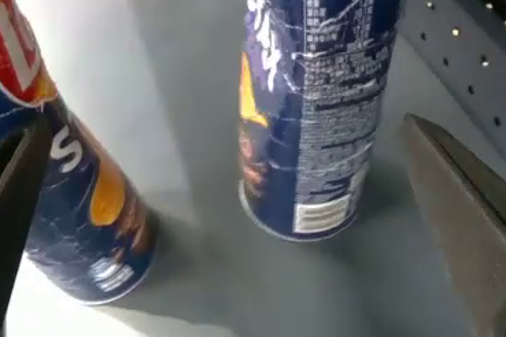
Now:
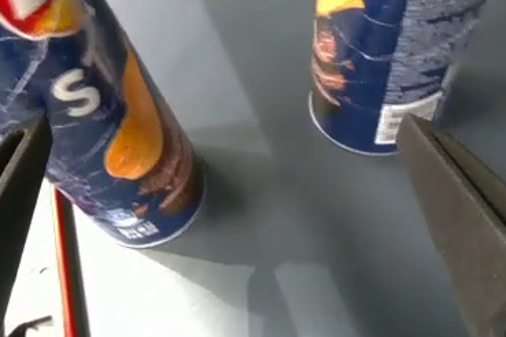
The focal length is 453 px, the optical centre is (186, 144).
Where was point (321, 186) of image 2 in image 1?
[243, 269]
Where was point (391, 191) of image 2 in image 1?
[307, 277]
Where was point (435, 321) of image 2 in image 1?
out of view
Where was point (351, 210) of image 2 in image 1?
[268, 294]
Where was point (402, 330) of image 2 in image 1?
out of view
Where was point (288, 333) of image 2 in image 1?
out of view
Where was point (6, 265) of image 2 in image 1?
on the gripper
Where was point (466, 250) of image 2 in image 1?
on the gripper
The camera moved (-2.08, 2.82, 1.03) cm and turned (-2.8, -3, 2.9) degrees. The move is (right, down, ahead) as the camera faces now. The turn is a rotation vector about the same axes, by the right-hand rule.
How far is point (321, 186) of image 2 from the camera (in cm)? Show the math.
Same point in image 1: (243, 269)
Lens distortion: small
With the camera's turn undone = (243, 269) rotated by (2.8, 3, -2.9) degrees = (272, 243)
Parallax in y = 243 − 186 = 57 px
Pixels from centre = 243 − 144 = 99 px
Depth = (focal length × move down − pixels from centre × move ahead) ÷ parallax = (453 × 2.82 − 99 × 1.03) ÷ 57 = (1277.46 − 101.97) ÷ 57 = 1175.49 ÷ 57 = 20.6 cm
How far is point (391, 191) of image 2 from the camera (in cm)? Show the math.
Same point in image 1: (307, 277)
Lens distortion: small
With the camera's turn undone = (307, 277) rotated by (2.8, 3, -2.9) degrees = (337, 248)
Parallax in y = 248 − 191 = 57 px
Pixels from centre = 248 − 144 = 104 px
Depth = (focal length × move down − pixels from centre × move ahead) ÷ parallax = (453 × 2.82 − 104 × 1.03) ÷ 57 = (1277.46 − 107.12) ÷ 57 = 1170.34 ÷ 57 = 20.5 cm
